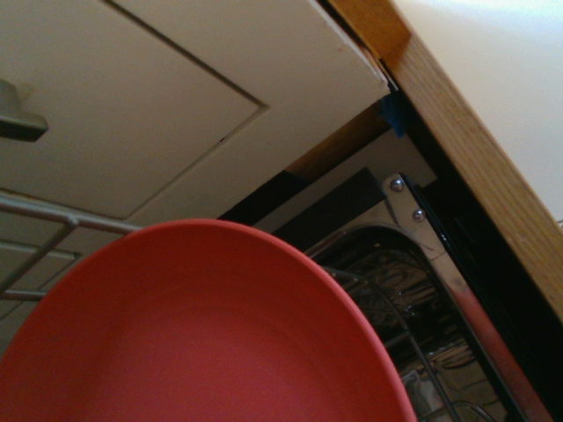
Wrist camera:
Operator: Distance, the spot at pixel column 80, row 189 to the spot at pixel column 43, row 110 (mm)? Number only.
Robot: 68
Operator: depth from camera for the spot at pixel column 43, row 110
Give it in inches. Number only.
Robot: 9.9
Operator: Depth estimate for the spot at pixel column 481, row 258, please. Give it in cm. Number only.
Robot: 36.2
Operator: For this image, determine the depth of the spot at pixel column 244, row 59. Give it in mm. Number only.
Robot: 275
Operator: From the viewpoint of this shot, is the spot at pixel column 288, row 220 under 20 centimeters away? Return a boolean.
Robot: false
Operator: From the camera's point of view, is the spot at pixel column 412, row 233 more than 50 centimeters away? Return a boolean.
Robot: false
